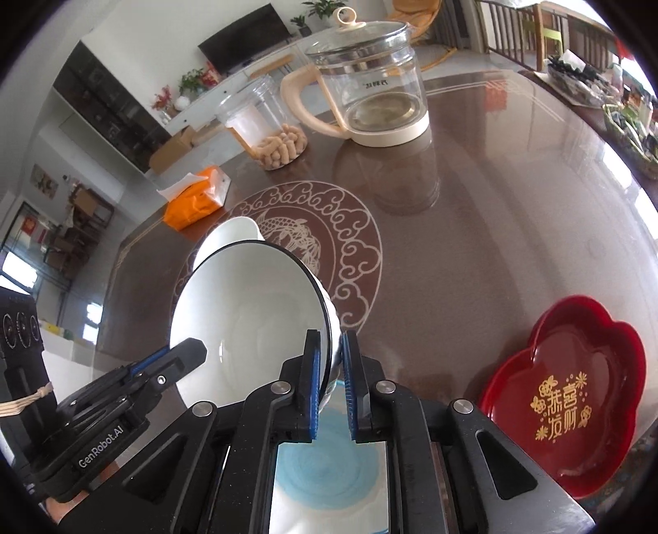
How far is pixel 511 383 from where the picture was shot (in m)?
0.147

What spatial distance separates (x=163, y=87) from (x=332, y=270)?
3201 mm

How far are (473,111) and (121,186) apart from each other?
4734 millimetres

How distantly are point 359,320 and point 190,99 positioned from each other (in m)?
3.115

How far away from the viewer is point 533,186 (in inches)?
8.89

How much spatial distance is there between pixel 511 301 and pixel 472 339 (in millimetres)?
55

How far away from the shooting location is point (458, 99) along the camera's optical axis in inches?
13.46

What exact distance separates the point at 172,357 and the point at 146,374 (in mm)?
21

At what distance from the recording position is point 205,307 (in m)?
0.154

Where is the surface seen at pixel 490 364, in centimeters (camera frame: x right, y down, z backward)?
(14.7, 8.2, -18.1)

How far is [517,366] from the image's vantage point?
0.140 metres

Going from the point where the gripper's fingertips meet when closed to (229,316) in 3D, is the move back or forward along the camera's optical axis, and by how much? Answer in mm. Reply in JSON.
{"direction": "forward", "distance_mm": 31}

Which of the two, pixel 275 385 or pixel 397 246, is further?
pixel 397 246

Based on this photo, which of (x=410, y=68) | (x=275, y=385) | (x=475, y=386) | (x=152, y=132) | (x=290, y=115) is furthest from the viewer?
(x=152, y=132)

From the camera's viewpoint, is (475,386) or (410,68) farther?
(410,68)

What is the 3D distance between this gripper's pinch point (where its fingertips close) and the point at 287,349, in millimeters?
28

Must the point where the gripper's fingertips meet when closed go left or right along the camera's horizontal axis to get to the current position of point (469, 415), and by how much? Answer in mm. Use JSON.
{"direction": "right", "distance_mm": 45}

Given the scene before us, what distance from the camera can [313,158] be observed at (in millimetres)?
401

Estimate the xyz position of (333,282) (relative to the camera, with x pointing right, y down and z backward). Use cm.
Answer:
(0.9, 1.2, -28.3)

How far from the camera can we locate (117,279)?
1.879 ft

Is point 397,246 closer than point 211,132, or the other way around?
point 397,246

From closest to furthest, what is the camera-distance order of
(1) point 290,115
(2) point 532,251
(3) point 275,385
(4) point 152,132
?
(3) point 275,385
(2) point 532,251
(1) point 290,115
(4) point 152,132

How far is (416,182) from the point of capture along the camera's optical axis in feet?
0.977

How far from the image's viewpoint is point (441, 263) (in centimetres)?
24.2

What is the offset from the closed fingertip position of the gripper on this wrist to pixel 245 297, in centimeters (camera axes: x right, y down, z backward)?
(-5.3, -2.0, -2.8)

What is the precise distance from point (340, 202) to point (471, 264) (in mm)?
186

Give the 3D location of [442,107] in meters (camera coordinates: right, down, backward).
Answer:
(0.208, -0.293, -0.347)
